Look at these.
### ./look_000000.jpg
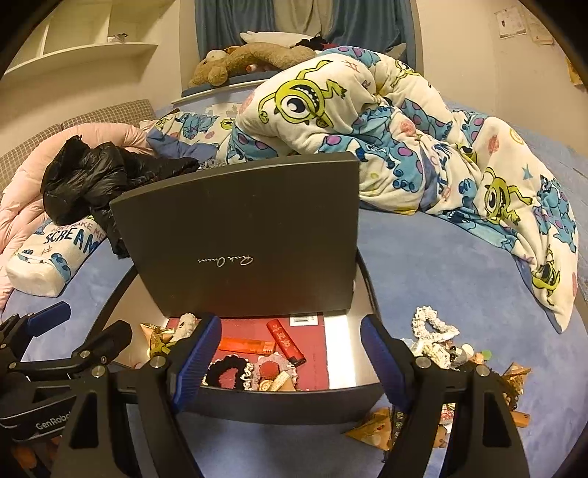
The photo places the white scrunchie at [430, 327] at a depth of 28.1 centimeters.
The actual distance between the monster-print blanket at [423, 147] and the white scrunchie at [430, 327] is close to 51.5 centimeters.
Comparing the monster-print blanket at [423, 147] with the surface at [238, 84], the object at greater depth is the surface at [238, 84].
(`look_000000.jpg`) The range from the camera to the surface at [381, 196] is 56.4 centimeters.
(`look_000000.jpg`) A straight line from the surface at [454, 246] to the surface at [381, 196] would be 24.0 centimeters long.
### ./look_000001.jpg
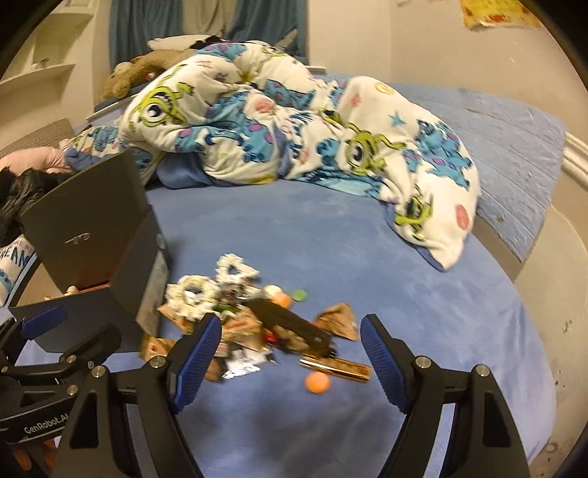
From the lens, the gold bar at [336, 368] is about 22.1 centimeters away.
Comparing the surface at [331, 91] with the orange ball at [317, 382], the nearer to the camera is the orange ball at [317, 382].
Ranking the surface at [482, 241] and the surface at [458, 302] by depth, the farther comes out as the surface at [482, 241].
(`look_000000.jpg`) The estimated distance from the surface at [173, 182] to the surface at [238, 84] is 119.5 centimeters.
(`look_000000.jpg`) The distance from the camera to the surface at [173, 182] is 21.6 centimeters.
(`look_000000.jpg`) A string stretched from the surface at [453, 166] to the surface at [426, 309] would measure 49.8 centimeters.
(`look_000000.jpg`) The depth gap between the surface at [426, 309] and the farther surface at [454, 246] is 14.6 centimeters.
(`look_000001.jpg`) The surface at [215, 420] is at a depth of 18.4 centimeters.
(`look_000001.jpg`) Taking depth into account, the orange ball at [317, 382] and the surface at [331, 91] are 87.2 centimeters apart.
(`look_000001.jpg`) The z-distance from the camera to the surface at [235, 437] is 17.1 centimeters.
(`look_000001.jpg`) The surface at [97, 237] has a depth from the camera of 28.1 centimeters.
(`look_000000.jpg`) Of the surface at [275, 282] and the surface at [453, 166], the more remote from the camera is the surface at [453, 166].
